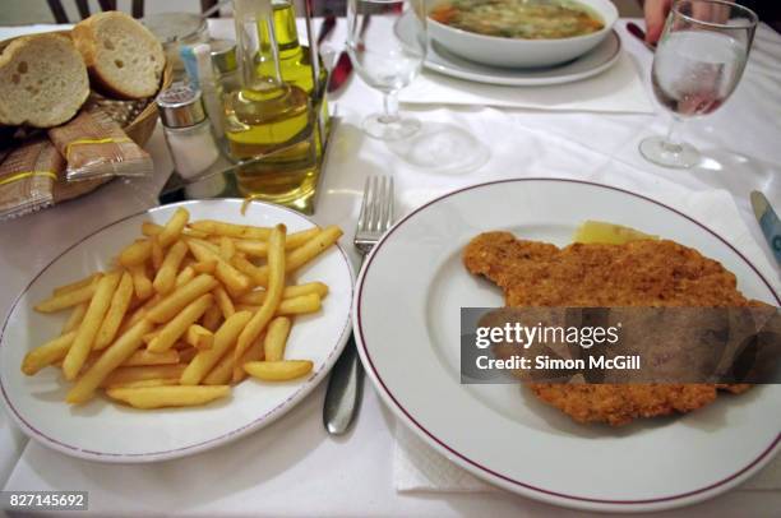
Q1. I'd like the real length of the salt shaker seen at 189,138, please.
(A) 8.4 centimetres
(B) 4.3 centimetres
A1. A

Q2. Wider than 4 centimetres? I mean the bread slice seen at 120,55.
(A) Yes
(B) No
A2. A

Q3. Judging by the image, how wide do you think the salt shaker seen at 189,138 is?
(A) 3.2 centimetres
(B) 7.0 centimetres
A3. A

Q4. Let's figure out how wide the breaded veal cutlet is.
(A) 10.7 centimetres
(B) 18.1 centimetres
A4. A

